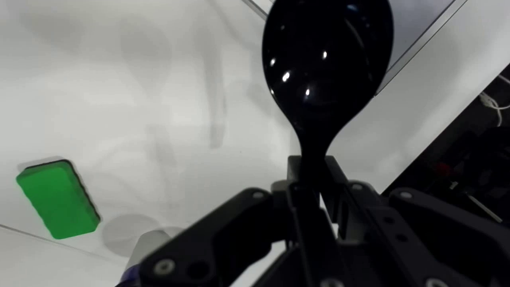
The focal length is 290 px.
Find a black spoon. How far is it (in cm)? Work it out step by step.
Location: (328, 39)
Opposite edges: (269, 88), (376, 88)
Size in the image = 376 − 269 = 107 px
Physical size ≈ 5.4 cm
Distance from the camera = focal length × physical size ÷ size in the image = 290 × 5.4 ÷ 107 = 14.6 cm
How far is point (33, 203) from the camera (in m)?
0.354
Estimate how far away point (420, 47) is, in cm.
36.1
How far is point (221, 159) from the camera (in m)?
0.385
